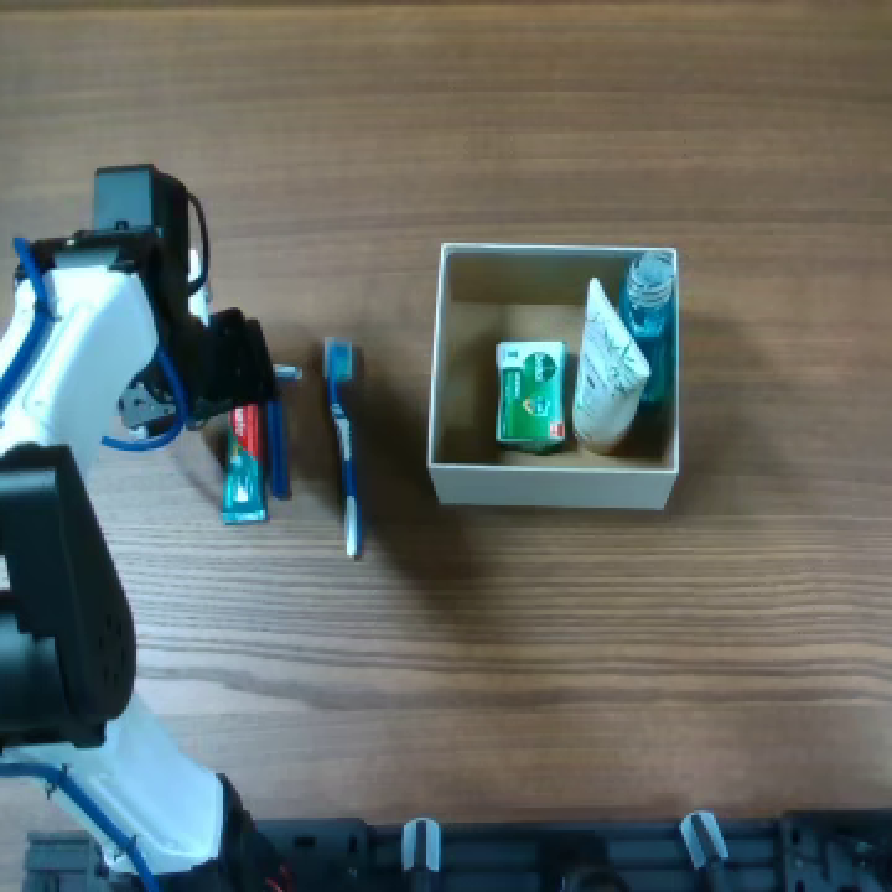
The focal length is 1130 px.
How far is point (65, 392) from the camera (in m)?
0.527
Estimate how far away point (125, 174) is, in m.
0.720
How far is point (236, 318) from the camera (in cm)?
82.7
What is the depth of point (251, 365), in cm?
81.8
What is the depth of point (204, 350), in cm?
76.9
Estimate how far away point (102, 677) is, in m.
0.482
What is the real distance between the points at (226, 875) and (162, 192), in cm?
43.3
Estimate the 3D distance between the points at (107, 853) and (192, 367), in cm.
30.8
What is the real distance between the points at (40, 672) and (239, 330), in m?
0.396
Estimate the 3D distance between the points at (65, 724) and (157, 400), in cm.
36.5
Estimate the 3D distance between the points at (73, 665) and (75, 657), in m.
0.003
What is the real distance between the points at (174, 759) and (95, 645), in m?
0.187
